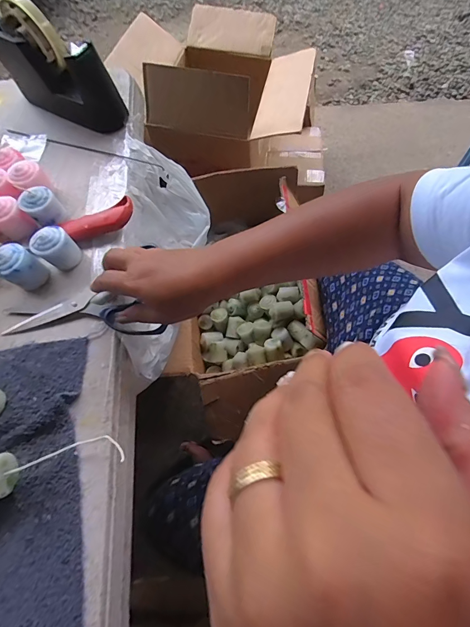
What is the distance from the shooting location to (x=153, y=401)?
42.31 inches

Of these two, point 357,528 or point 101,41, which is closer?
point 357,528

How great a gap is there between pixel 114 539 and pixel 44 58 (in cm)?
56.5

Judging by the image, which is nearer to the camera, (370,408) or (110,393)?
(370,408)

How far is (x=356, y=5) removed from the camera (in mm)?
1806

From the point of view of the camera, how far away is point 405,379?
0.216 meters

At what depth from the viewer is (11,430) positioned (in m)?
0.353

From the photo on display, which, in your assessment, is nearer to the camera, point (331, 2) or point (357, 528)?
point (357, 528)

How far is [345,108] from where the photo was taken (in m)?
1.554

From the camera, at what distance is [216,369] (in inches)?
30.06

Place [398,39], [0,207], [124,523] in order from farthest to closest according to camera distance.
[398,39] → [0,207] → [124,523]

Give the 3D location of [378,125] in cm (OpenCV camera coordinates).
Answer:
(67.1, -87.9, 145.5)

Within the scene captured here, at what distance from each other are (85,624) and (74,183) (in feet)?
1.526

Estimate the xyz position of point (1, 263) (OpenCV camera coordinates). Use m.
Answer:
(-0.235, -0.055, 0.384)

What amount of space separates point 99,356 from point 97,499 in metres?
0.129

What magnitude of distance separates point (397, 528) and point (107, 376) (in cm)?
34.1

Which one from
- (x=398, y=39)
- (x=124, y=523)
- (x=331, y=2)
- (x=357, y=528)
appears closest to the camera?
(x=357, y=528)

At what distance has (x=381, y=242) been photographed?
31.3 centimetres

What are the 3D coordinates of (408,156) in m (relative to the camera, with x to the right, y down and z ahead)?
(0.776, -0.703, 1.385)

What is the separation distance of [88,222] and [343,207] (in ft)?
0.967

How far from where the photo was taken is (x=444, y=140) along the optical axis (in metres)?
1.393

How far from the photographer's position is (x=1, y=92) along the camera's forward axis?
58.0 cm

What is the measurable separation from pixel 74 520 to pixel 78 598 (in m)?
0.053
